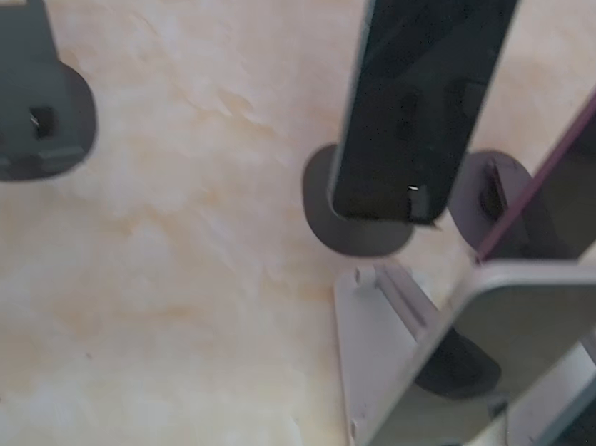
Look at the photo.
[request] I'd like the distance from the camera to the spot at pixel [572, 78]. No need to be exact.
[reply] approximately 437 millimetres
[request] distance from camera to the spot at pixel [174, 283]? No need to be exact.
[reply] approximately 284 millimetres
[request] What's the as-the-crow-flies distance from the spot at pixel [310, 112] to the spot at pixel [3, 382]? No need to be exact.
[reply] approximately 247 millimetres
